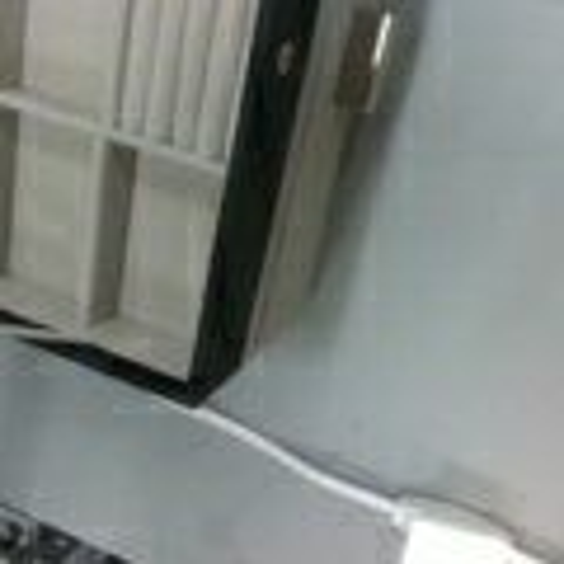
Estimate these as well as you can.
What depth would a depth sensor at the camera report for the box at x=176, y=176? Give it in cm.

26.8cm

What depth would a depth sensor at the camera report for the spot at pixel x=213, y=383? Give it in cm.

26.6cm

What depth would a depth sensor at the camera report for the spot at pixel x=176, y=124? Give it in cm.

24.7cm

What depth would a depth sensor at the camera report for the spot at pixel x=486, y=326? Give it in cm.

32.7cm

What depth would a depth sensor at the camera report for the spot at pixel x=533, y=30? Give it in cm.

28.5cm

What depth would a depth sensor at the camera report for the spot at pixel x=387, y=152? Give it in cm.

31.8cm

What depth does the camera see the spot at pixel x=16, y=420 at? Give it in cm.

46.7cm

